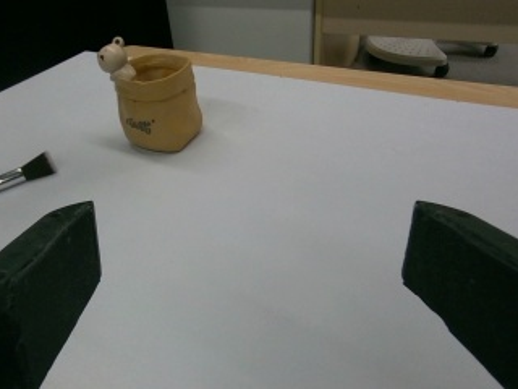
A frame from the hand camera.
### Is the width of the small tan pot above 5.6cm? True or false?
true

